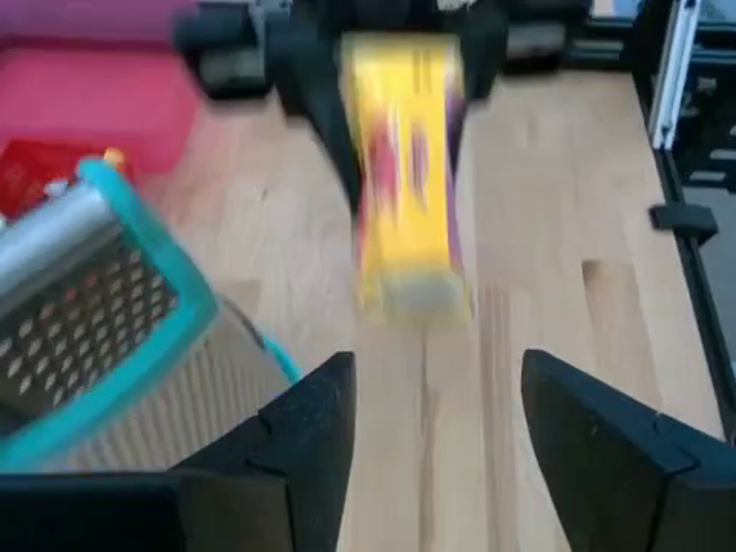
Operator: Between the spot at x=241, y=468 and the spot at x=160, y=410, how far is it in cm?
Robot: Around 18.7 centimetres, point to point.
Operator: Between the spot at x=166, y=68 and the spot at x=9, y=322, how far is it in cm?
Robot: Around 46.1 centimetres, point to point.
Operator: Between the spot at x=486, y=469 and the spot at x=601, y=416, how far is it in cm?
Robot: Around 31.2 centimetres, point to point.
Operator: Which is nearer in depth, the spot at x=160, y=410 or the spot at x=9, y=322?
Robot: It looks like the spot at x=9, y=322 is nearer.
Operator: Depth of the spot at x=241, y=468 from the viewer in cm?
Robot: The spot at x=241, y=468 sits about 6.0 centimetres away.
